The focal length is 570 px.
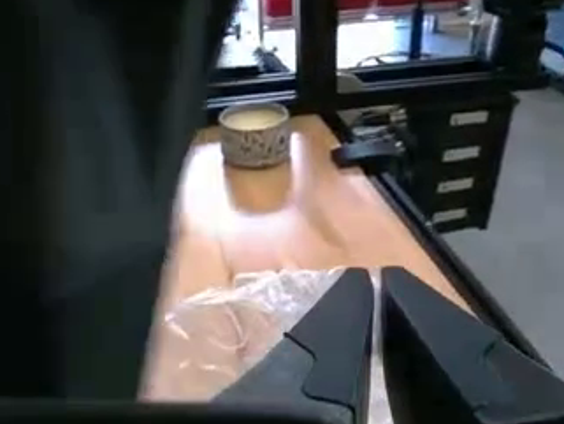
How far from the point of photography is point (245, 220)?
43.1cm

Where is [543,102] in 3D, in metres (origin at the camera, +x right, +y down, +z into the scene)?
(1.127, -0.469, 2.353)

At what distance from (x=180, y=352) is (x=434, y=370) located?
0.27m

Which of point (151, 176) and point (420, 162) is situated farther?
point (420, 162)

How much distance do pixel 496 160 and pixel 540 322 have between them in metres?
0.75

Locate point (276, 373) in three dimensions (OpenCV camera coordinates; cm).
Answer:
(-0.1, 1.9, 6.6)

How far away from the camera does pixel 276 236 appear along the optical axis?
41.2cm

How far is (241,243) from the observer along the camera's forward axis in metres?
0.41

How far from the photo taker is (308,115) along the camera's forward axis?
58.3 cm

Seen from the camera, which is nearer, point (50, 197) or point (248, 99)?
point (50, 197)

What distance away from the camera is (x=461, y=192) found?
26.46 inches

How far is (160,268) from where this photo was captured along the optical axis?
68 mm

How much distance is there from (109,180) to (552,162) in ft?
6.85

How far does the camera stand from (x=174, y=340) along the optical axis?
329mm

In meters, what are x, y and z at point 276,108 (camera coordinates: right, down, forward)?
(-0.004, -0.094, 0.513)

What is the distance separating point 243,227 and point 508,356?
0.36 m

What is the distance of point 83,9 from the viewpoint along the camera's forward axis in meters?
0.05

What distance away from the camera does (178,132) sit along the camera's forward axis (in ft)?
0.22

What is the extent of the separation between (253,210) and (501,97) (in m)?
0.35

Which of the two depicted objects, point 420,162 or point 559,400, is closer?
point 559,400

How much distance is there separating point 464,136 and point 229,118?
0.943 ft

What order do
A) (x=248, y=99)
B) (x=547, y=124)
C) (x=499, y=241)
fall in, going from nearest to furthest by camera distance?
(x=248, y=99)
(x=499, y=241)
(x=547, y=124)

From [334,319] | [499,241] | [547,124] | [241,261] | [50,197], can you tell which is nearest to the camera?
[50,197]
